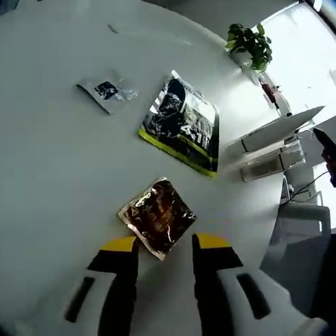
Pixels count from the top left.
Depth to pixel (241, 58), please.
Looks like 66.7 centimetres.

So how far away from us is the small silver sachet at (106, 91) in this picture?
About 14.5 centimetres.

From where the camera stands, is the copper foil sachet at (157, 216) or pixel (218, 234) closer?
The copper foil sachet at (157, 216) is the nearer one.

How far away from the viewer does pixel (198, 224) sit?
Roughly 16.3 centimetres from the viewpoint.

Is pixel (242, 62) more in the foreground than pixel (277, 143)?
No

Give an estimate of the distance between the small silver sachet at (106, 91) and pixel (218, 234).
I'd say 22.8 centimetres.

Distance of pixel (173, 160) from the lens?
Roughly 16.9 centimetres from the viewpoint.

